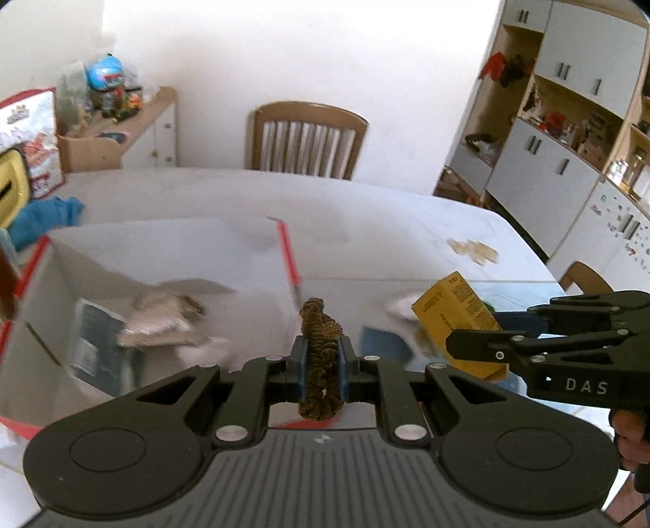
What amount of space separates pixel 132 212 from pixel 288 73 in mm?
884

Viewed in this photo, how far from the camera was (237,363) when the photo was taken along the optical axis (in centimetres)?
29.9

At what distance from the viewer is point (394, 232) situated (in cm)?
55.0

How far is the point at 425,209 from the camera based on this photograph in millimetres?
652

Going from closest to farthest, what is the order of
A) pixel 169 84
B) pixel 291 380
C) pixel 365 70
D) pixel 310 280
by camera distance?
pixel 291 380 < pixel 310 280 < pixel 169 84 < pixel 365 70

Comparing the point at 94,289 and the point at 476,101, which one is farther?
the point at 476,101

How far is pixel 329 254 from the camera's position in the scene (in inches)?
18.40

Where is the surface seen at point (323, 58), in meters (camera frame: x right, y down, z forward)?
(-0.003, -0.799, 0.989)

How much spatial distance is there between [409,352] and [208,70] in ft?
3.803

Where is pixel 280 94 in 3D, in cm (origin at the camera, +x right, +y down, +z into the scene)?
(-17.5, -67.3, 106.4)

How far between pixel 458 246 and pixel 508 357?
468 millimetres

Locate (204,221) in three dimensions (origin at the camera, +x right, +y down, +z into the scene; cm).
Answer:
(-12.3, -4.4, 29.3)

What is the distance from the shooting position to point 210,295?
0.356 meters

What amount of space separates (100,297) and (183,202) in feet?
0.785

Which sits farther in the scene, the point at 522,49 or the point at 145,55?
the point at 522,49

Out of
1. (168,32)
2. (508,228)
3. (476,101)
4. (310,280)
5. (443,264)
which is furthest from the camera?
(476,101)

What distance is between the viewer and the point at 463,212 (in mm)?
693

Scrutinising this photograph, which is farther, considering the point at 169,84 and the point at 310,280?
the point at 169,84

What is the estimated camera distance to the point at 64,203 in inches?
14.70

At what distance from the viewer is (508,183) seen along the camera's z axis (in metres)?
2.238

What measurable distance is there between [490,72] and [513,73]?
251 millimetres

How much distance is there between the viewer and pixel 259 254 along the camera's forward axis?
0.338 meters

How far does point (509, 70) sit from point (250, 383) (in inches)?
136.95
